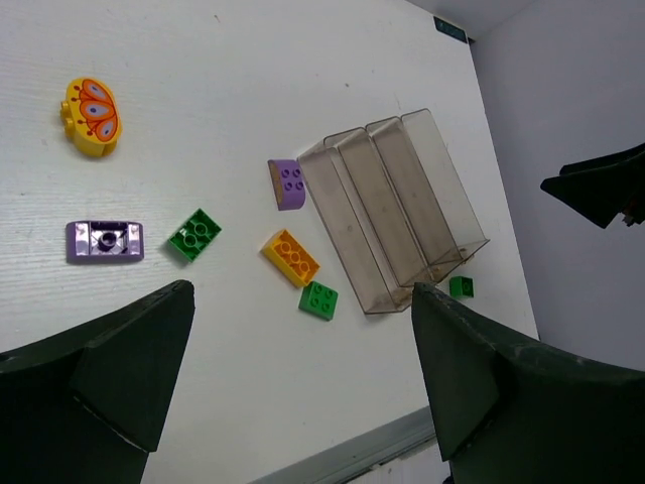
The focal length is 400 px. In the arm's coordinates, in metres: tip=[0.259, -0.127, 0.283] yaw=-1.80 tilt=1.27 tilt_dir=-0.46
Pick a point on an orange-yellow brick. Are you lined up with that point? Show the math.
Orange-yellow brick: at (283, 249)
Spot straight below the gripper: (134, 336)
Error right in the image ≈ 0.144 m
Error up in the image ≈ 0.103 m
Image right, in the arm's axes = (cos(yaw), sin(yaw)) = (cos(-1.80), sin(-1.80)) = (-0.227, -0.974)
Image up, in the arm's axes = (-sin(yaw), cos(yaw)) = (0.974, -0.227)
Move = error right × image right + error up × image up = 0.144 × (-0.227, -0.974) + 0.103 × (0.974, -0.227) = (0.068, -0.164) m
Goal = tip + move = (0.259, -0.127) + (0.068, -0.164) = (0.327, -0.291) m
Length of the move = √(0.068² + (-0.164)²) = 0.178 m
Lined up (within 0.02 m)? 0.178 ≥ 0.02, so no
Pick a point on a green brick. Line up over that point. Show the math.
Green brick: at (318, 299)
Spot straight below the gripper: (134, 336)
Error right in the image ≈ 0.191 m
Error up in the image ≈ 0.050 m
Image right, in the arm's axes = (cos(yaw), sin(yaw)) = (cos(-1.80), sin(-1.80)) = (-0.227, -0.974)
Image up, in the arm's axes = (-sin(yaw), cos(yaw)) = (0.974, -0.227)
Move = error right × image right + error up × image up = 0.191 × (-0.227, -0.974) + 0.050 × (0.974, -0.227) = (0.005, -0.197) m
Goal = tip + move = (0.259, -0.127) + (0.005, -0.197) = (0.264, -0.324) m
Length of the move = √(0.005² + (-0.197)²) = 0.197 m
Already lined up (within 0.02 m)? 0.197 ≥ 0.02, so no
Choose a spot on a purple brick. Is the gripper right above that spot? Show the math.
Purple brick: at (285, 170)
Spot straight below the gripper: (134, 336)
Error right in the image ≈ 0.139 m
Error up in the image ≈ 0.198 m
Image right, in the arm's axes = (cos(yaw), sin(yaw)) = (cos(-1.80), sin(-1.80)) = (-0.227, -0.974)
Image up, in the arm's axes = (-sin(yaw), cos(yaw)) = (0.974, -0.227)
Move = error right × image right + error up × image up = 0.139 × (-0.227, -0.974) + 0.198 × (0.974, -0.227) = (0.161, -0.180) m
Goal = tip + move = (0.259, -0.127) + (0.161, -0.180) = (0.420, -0.307) m
Length of the move = √(0.161² + (-0.180)²) = 0.241 m
Lined up (within 0.02 m)? 0.241 ≥ 0.02, so no
